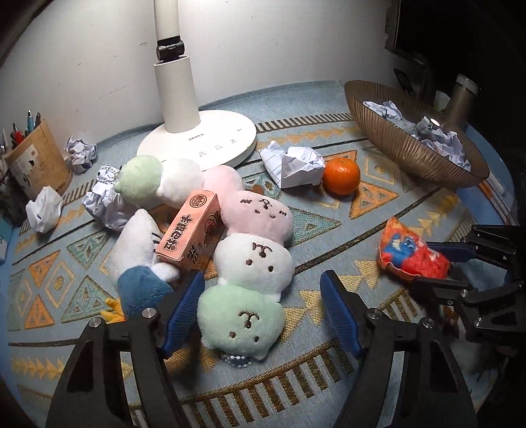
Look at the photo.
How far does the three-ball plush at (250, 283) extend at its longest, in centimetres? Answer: 5.1 cm.
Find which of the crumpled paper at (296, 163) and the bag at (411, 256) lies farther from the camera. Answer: The crumpled paper.
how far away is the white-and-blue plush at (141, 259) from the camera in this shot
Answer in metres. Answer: 0.105 m.
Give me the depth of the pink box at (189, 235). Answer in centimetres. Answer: 11.6 cm.
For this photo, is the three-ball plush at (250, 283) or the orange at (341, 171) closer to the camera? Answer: The three-ball plush.
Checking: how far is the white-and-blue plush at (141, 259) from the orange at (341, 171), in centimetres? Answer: 17.7 cm.
